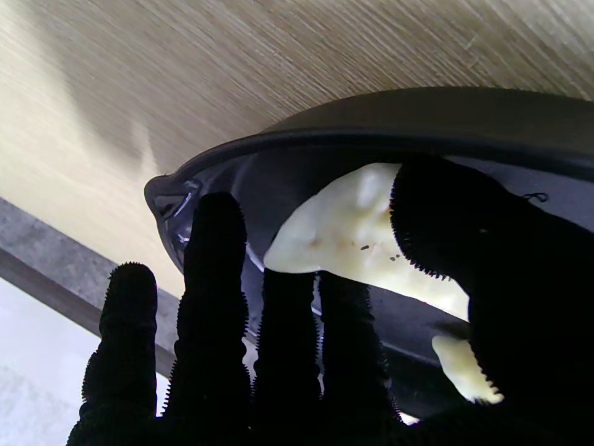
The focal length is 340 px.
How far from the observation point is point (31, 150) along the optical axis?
0.212 metres

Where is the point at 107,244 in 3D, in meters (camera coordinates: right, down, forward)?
(-0.191, 0.022, 0.335)

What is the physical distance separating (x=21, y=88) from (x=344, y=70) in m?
0.161

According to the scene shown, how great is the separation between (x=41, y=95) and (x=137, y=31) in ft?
0.294

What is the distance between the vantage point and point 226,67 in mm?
97

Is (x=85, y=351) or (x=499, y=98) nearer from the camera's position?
(x=499, y=98)

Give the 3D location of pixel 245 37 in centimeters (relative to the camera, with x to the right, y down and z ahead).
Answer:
(-1.3, -4.8, 8.7)

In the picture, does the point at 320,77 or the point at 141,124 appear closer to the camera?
the point at 320,77

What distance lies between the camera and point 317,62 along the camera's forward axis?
0.085 meters

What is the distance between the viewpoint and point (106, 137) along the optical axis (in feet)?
0.524

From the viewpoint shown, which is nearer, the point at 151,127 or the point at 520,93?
the point at 520,93

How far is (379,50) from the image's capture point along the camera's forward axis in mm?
76

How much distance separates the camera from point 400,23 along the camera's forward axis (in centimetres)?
7.0

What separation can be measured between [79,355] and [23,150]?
0.712 feet

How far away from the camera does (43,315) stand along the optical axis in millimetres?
329

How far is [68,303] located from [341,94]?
14.92 inches

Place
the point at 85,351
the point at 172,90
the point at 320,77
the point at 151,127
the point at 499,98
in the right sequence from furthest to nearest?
the point at 85,351 > the point at 151,127 > the point at 172,90 > the point at 320,77 > the point at 499,98

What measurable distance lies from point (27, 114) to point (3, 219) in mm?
255

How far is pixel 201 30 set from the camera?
0.090m

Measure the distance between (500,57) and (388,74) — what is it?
0.073 ft

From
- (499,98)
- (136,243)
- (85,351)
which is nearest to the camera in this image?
(499,98)

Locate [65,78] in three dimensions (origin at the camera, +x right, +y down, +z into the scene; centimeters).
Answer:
(-9.4, -5.9, 13.4)

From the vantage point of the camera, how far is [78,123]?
16.0 centimetres
